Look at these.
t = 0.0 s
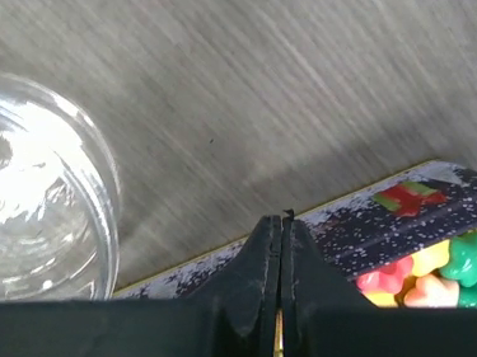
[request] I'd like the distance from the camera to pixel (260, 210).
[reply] 7.5 inches
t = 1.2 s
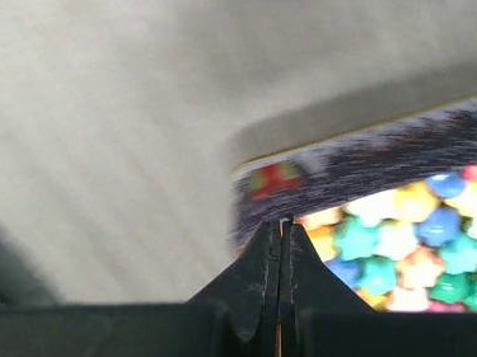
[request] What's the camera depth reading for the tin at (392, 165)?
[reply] 7.6 inches
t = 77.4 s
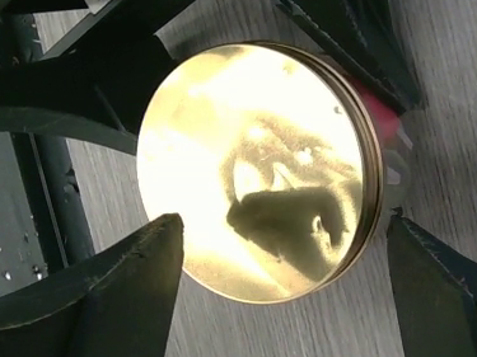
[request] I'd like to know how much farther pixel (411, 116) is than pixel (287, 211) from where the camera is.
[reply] 1.8 inches
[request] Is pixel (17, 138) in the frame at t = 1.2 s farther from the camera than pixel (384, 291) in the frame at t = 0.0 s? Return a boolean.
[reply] true
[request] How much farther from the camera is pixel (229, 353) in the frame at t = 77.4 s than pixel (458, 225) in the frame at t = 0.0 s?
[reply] 4.3 inches
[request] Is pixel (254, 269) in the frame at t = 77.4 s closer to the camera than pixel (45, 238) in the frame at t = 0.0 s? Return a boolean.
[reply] true
